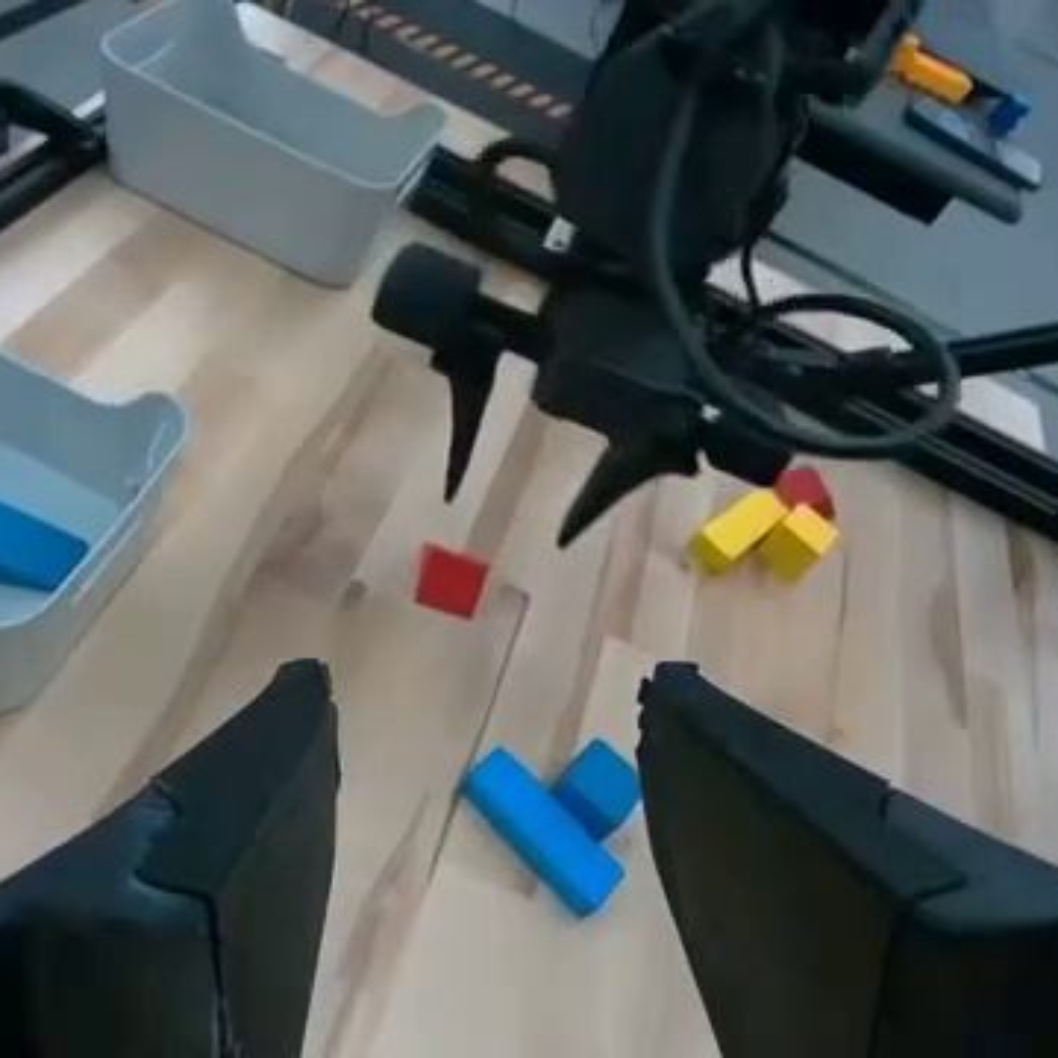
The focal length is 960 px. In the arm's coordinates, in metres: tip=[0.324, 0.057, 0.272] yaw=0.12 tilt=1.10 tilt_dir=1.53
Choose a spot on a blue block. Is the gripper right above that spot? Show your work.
Blue block: at (1, 536)
Where the gripper would land: below the image
Offset right in the image ≈ -0.109 m
Offset up in the image ≈ 0.206 m
Image right, in the arm's axes = (cos(yaw), sin(yaw)) = (cos(0.12), sin(0.12)) = (0.993, 0.120)
Image up, in the arm's axes = (-sin(yaw), cos(yaw)) = (-0.120, 0.993)
Move = offset right · image right + offset up · image up = -0.109 · (0.993, 0.120) + 0.206 · (-0.120, 0.993) = (-0.133, 0.191) m
Goal = tip + move = (0.324, 0.057) + (-0.133, 0.191) = (0.191, 0.248) m
Distance to move = √((-0.133)² + 0.191²) = 0.233 m
Lined up (within 0.02 m)? 0.233 ≥ 0.02, so no
